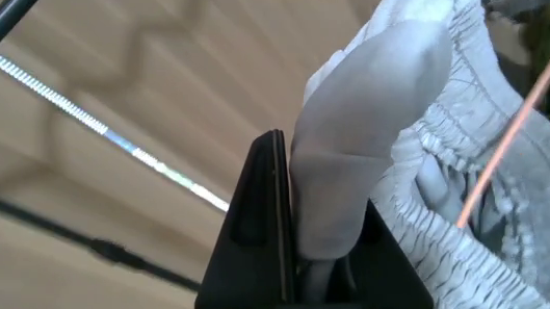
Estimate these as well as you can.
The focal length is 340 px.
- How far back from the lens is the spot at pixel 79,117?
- about 60.8 centimeters
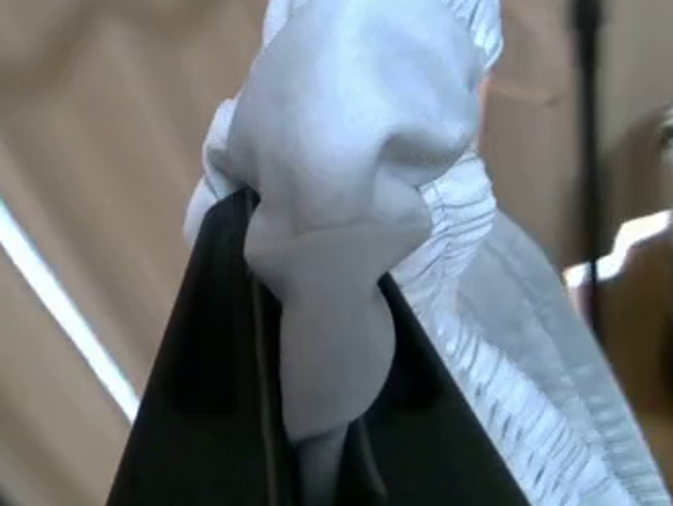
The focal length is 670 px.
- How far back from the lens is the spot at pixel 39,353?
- about 78.0 centimeters
